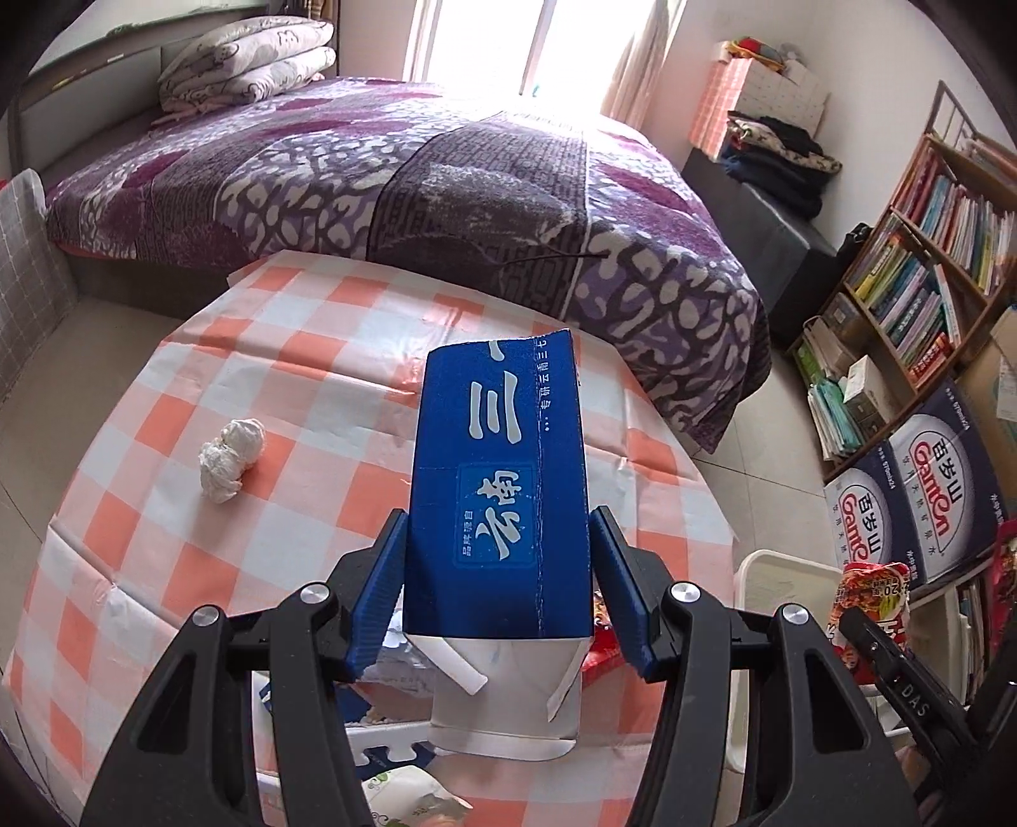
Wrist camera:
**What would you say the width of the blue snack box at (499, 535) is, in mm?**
About 51 mm.

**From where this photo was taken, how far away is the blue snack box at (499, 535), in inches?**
About 4.0 in.

